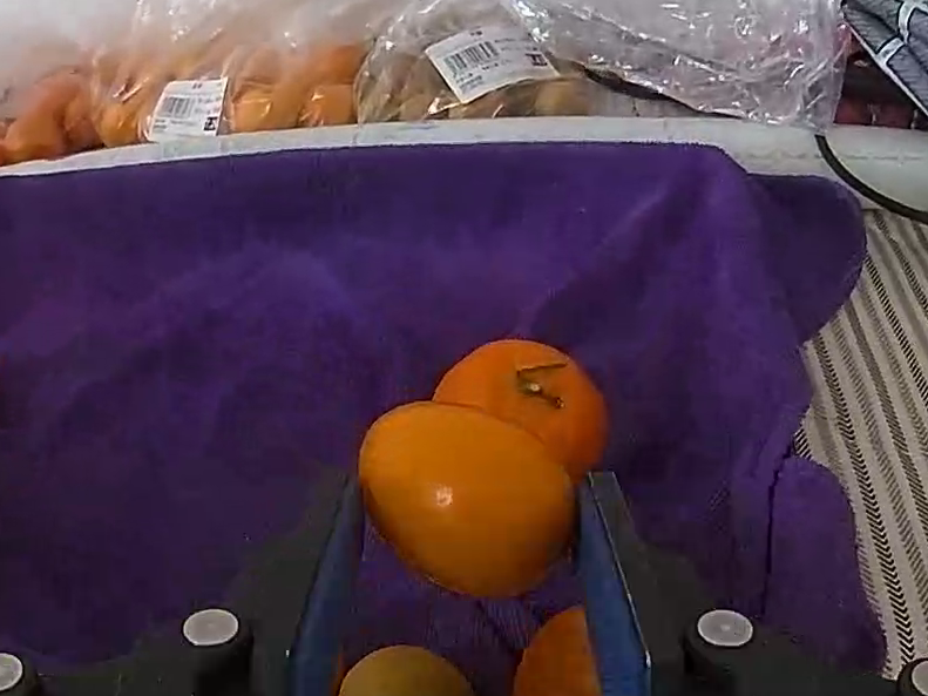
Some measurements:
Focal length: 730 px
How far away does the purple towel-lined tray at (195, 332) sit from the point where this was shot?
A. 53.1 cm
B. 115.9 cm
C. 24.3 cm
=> C
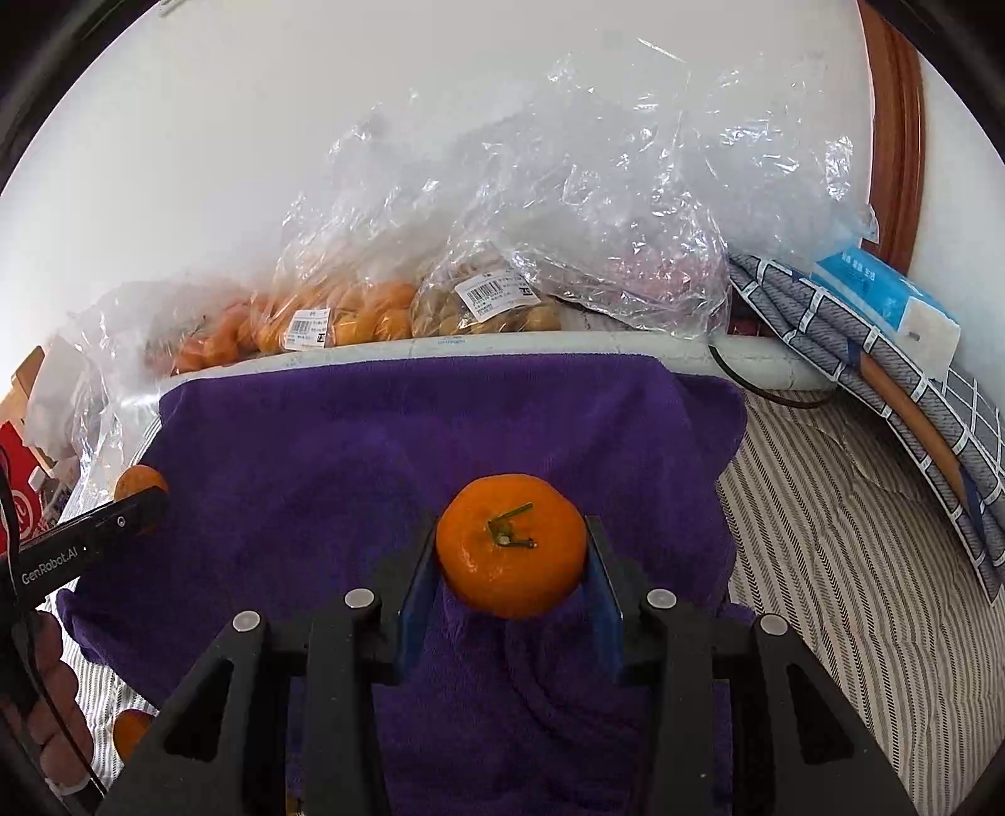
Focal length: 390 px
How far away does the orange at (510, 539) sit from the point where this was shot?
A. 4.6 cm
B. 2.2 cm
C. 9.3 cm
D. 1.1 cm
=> C
